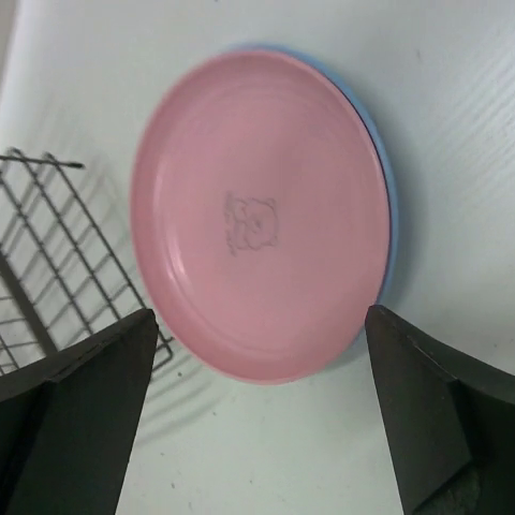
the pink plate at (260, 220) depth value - 27.1 cm.
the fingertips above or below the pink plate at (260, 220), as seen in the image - Below.
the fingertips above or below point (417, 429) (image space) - Above.
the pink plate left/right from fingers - Left 0.4 cm.
